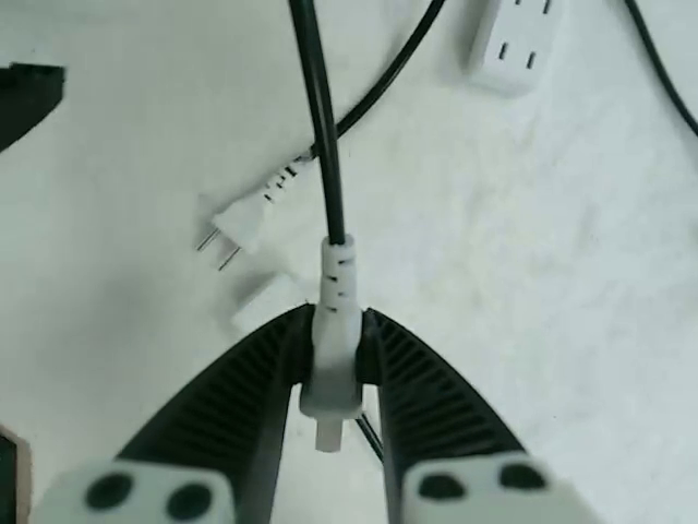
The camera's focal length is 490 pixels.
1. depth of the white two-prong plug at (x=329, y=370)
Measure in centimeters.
The depth is 12.2 cm.
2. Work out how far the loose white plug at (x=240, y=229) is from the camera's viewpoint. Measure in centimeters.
Roughly 21.1 cm.
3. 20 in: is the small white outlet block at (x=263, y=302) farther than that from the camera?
No.
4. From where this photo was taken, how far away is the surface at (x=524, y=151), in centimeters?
Around 22.1 cm.
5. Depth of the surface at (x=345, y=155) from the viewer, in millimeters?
It's about 219 mm away.
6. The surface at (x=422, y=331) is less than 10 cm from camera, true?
No.
